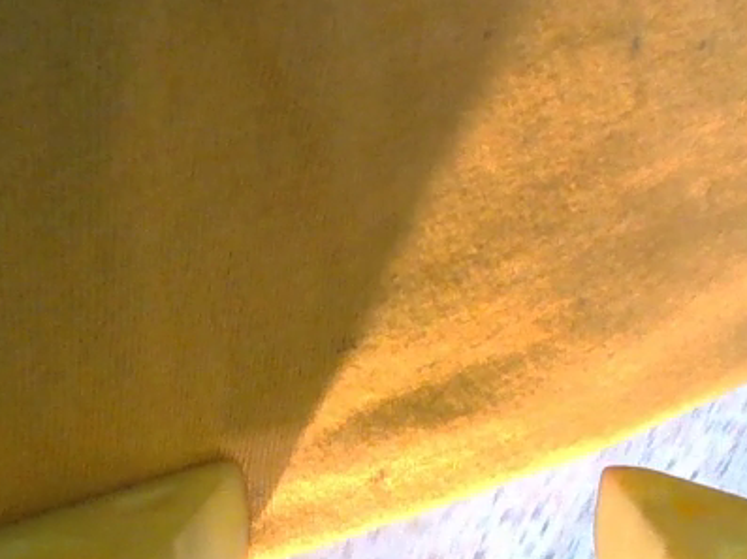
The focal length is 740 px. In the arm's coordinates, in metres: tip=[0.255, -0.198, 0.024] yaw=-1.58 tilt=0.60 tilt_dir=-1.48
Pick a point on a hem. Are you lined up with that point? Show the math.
Hem: at (426, 424)
Where the gripper would land if lowered straight down: (385, 470)
Error right in the picture ≈ 0.006 m
Error up in the picture ≈ 0.005 m
Picture right, in the arm's axes = (cos(yaw), sin(yaw)) = (cos(-1.58), sin(-1.58)) = (-0.009, -1.000)
Picture up, in the arm's axes = (-sin(yaw), cos(yaw)) = (1.000, -0.009)
Move = error right * picture right + error up * picture up = 0.006 * (-0.009, -1.000) + 0.005 * (1.000, -0.009) = (0.005, -0.006) m
Goal = tip + move = (0.255, -0.198) + (0.005, -0.006) = (0.260, -0.204) m
Distance to move = sqrt(0.005^2 + (-0.006)^2) = 0.008 m
Lined up (within 0.02 m)? 0.008 < 0.02, so yes
